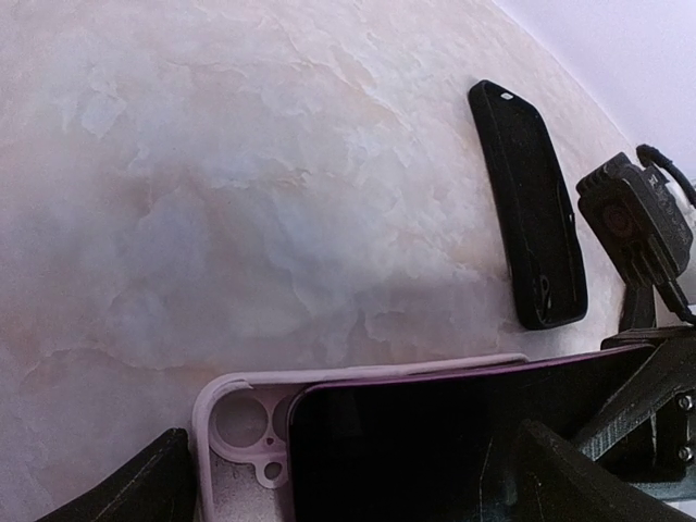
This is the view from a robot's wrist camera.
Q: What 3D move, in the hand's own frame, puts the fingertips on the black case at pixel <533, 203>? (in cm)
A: In the gripper frame, the offset from the fingertips to the black case at pixel <533, 203> is 10.9 cm right, 2.6 cm up and 14.0 cm forward.
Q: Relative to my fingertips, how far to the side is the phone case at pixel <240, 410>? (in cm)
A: The lateral shift required before the jaws line up with the phone case at pixel <240, 410> is 3.4 cm left.
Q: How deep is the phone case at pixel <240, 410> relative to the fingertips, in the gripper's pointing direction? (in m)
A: The forward distance from the fingertips along the tool axis to the phone case at pixel <240, 410> is 0.015 m.
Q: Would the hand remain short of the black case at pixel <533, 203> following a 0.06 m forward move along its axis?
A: yes
